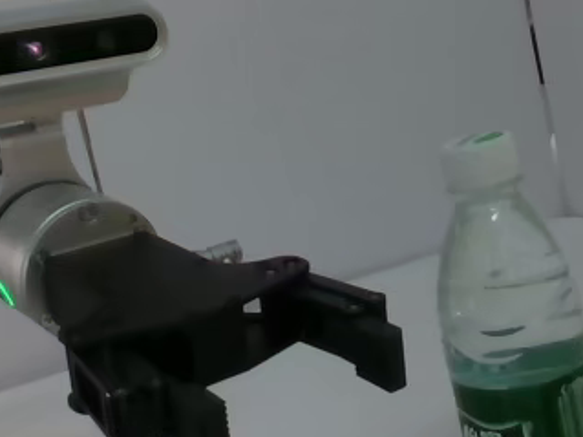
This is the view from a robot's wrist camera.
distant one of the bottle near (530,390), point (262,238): Point (262,238).
